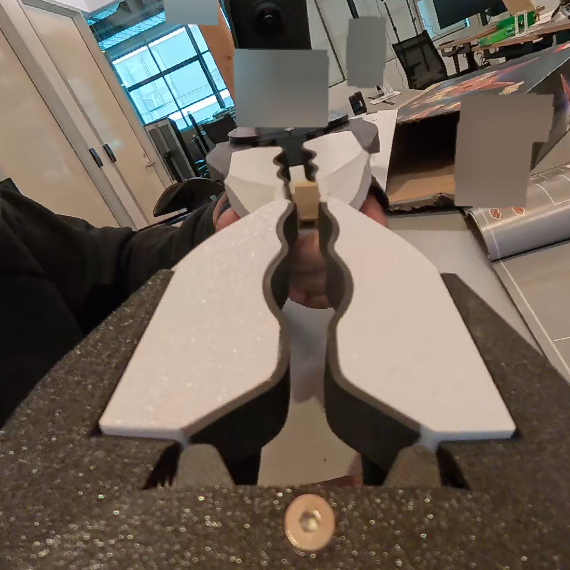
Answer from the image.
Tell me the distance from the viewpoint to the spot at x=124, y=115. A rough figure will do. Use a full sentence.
By my estimate, the spot at x=124, y=115 is 4.11 meters from the camera.
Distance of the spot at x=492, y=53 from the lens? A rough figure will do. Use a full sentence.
The distance from the camera to the spot at x=492, y=53 is 3.56 meters.
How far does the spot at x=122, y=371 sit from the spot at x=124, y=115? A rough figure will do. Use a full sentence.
A straight line from the spot at x=124, y=115 to the spot at x=122, y=371 would be 4.67 meters long.
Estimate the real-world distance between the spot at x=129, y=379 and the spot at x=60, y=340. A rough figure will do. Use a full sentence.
From the spot at x=129, y=379 to the spot at x=60, y=340 it is 0.30 meters.
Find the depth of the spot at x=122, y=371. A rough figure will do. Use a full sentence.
The estimated depth of the spot at x=122, y=371 from the camera is 0.08 meters.
